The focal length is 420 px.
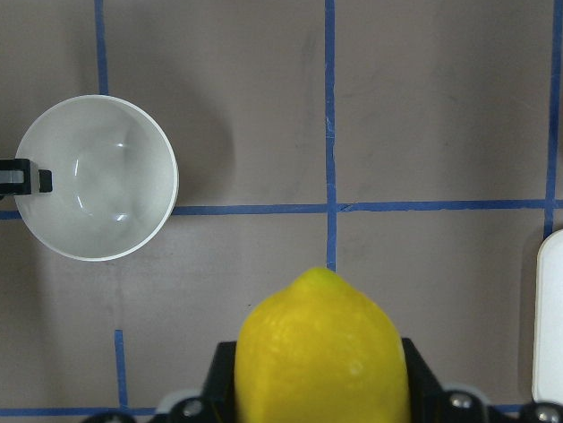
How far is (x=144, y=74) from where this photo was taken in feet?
1.458

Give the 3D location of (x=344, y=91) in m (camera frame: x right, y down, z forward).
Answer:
(0.067, -0.127, 0.443)

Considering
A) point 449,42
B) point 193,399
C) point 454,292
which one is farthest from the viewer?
point 454,292

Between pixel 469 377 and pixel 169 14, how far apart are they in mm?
522

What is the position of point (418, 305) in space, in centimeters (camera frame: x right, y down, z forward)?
(15.5, 10.6, 47.0)

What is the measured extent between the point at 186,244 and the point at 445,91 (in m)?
0.325

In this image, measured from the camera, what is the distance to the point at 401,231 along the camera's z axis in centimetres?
46.0

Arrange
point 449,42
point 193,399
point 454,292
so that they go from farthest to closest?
1. point 454,292
2. point 449,42
3. point 193,399

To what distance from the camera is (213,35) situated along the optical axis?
17.24 inches

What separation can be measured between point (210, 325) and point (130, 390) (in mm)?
126

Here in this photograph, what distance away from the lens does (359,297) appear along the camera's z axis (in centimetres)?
13.7

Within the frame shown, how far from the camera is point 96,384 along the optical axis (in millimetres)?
489

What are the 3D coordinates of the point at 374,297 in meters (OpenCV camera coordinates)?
(0.105, 0.098, 0.470)

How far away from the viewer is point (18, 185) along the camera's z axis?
12.74 inches

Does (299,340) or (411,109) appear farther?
(411,109)

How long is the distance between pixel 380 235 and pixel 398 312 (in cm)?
9.1

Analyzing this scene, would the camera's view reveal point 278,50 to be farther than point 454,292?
No

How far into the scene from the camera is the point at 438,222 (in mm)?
458

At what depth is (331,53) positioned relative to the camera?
438 mm

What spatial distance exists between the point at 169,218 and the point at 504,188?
0.369 m

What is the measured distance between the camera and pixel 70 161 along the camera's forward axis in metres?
0.440

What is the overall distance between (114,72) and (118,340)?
0.989 feet

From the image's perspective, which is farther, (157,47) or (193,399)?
(157,47)
